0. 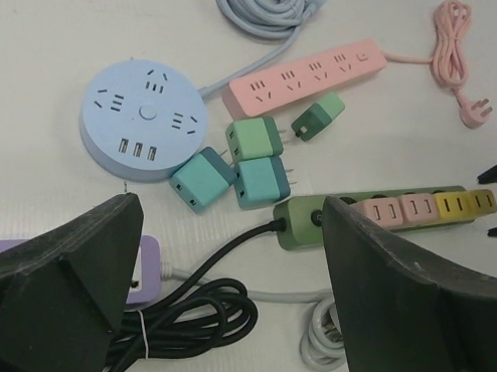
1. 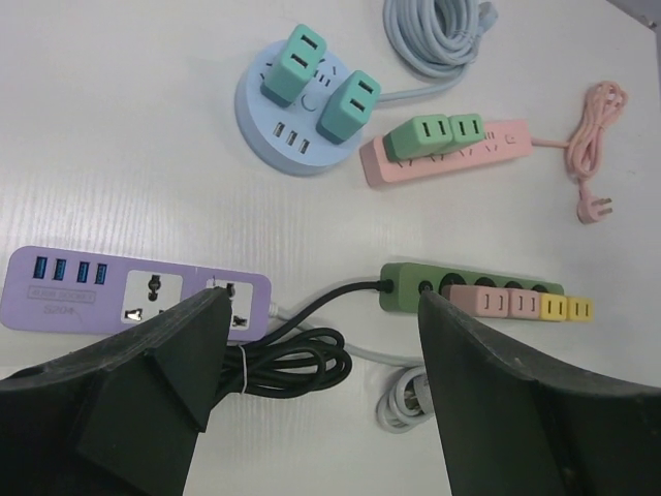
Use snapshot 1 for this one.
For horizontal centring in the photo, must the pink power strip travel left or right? left
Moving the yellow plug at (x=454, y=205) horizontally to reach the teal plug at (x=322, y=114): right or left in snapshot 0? left
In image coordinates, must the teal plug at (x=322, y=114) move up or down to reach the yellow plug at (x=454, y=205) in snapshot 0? down
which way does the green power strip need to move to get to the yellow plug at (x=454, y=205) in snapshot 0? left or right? right
